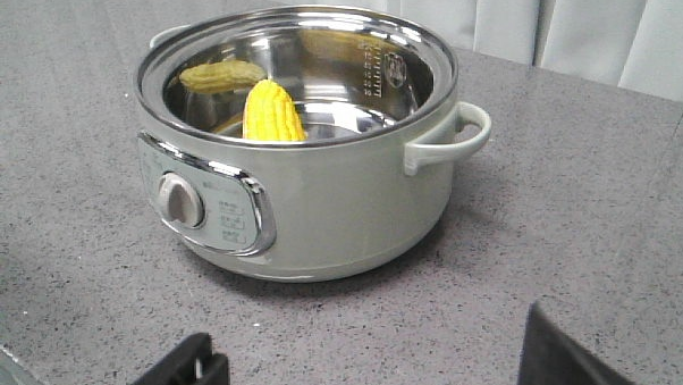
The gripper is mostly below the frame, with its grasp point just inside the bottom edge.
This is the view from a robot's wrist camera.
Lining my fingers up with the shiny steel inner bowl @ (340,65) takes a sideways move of 0.024m to the left.
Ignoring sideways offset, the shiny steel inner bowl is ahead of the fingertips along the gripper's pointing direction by 0.438m.
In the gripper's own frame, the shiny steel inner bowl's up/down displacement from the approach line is 0.020m up.
